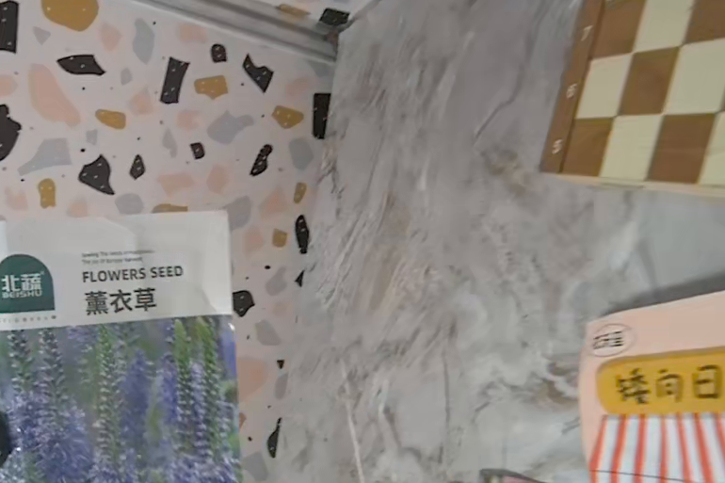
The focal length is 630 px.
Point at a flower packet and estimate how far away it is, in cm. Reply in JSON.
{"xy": [102, 297], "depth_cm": 26.3}
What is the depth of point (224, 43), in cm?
77.9
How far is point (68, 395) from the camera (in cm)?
26.4
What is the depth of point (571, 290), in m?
0.330
